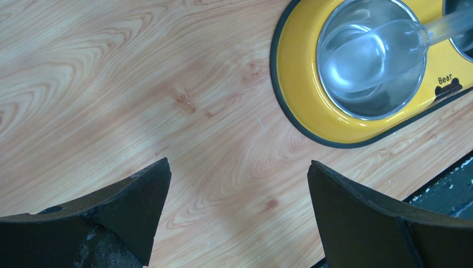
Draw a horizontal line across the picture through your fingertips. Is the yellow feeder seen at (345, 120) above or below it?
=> The yellow feeder seen at (345, 120) appears above the fingertips in the picture.
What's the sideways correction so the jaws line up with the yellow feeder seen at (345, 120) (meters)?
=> Something like 0.118 meters to the right.
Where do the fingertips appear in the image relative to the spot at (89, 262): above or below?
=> The fingertips appear above the spot at (89, 262) in the image.
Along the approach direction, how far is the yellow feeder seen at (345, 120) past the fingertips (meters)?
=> Estimated 0.103 meters.
